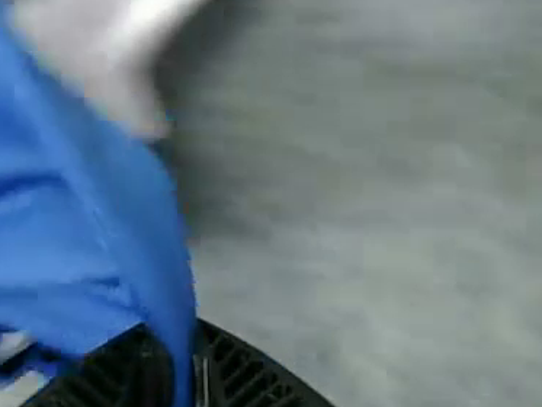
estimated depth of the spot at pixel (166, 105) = 8.6 in
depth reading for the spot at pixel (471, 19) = 8.5 in
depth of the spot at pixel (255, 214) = 8.8 in
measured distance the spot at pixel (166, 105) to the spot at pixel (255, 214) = 1.8 in
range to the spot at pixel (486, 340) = 9.2 in
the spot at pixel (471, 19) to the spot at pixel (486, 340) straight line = 4.2 in
